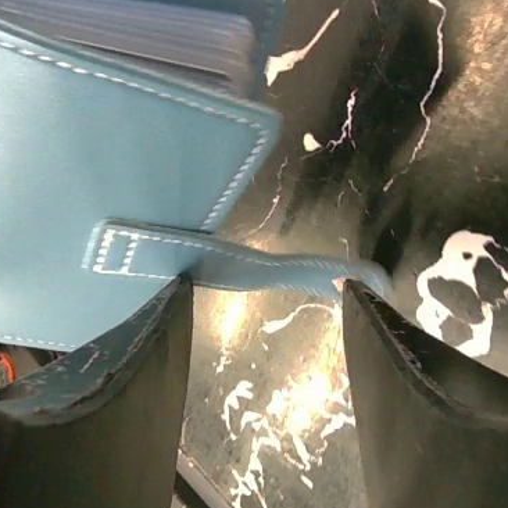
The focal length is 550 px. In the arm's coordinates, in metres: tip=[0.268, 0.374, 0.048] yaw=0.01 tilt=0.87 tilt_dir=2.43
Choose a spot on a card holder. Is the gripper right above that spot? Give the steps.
Card holder: pixel (78, 158)
Where the gripper would land: (290, 283)
Gap right in the picture ≈ -0.014 m
Gap up in the picture ≈ 0.044 m
Picture right, in the arm's axes = (cos(yaw), sin(yaw)) = (cos(0.01), sin(0.01)) = (1.000, 0.010)
Picture up, in the arm's axes = (-sin(yaw), cos(yaw)) = (-0.010, 1.000)
Move = gap right × picture right + gap up × picture up = -0.014 × (1.000, 0.010) + 0.044 × (-0.010, 1.000) = (-0.014, 0.044) m
Goal = tip + move = (0.268, 0.374) + (-0.014, 0.044) = (0.254, 0.418) m
Distance to move = √((-0.014)² + 0.044²) = 0.046 m
Lined up (within 0.02 m)? 0.046 ≥ 0.02, so no
